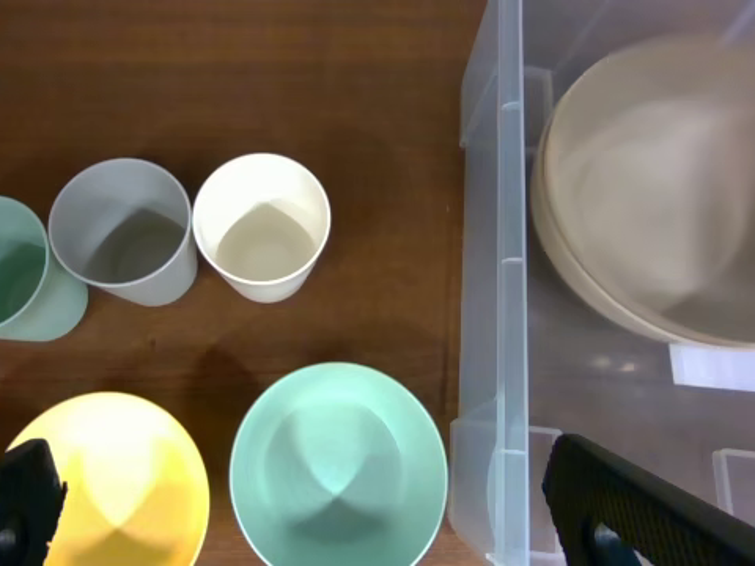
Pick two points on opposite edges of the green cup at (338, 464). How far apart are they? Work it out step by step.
Physical size: about 12.3 cm
Opposite edges: (232, 464), (445, 464)
Size in the image = 445 - 232 = 213 px
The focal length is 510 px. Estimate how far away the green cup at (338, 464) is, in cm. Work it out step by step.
Distance = focal length * physical size / size in the image = 510 * 12.3 / 213 = 29.5 cm
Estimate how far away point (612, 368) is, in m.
0.345
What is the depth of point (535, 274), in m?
0.363
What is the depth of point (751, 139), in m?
0.337
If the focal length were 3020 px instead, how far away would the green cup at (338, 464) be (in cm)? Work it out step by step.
Distance = focal length * physical size / size in the image = 3020 * 12.3 / 213 = 174.4 cm
